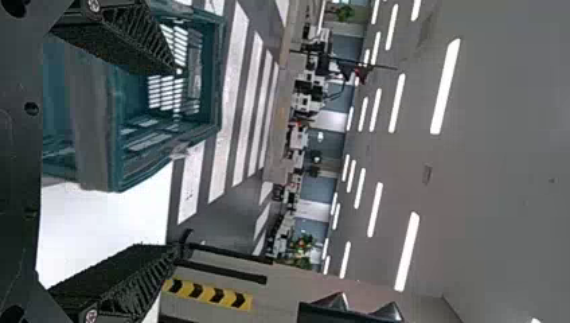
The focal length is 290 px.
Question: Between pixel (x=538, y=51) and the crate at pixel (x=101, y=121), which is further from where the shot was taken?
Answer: pixel (x=538, y=51)

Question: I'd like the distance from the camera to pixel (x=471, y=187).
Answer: approx. 2.91 meters

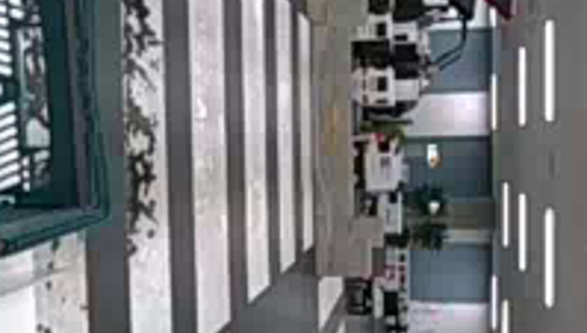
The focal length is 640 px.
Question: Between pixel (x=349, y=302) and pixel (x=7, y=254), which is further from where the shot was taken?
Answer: pixel (x=349, y=302)

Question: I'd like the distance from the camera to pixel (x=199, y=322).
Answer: approx. 3.25 meters

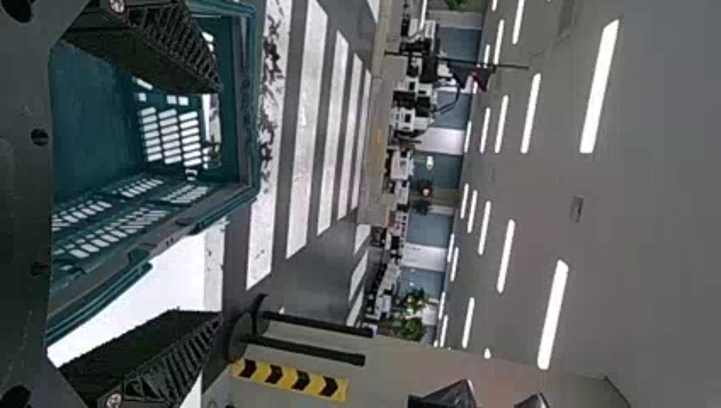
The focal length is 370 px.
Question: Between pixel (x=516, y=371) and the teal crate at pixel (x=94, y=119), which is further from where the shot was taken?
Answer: pixel (x=516, y=371)

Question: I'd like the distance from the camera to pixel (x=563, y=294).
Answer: approx. 3.82 meters

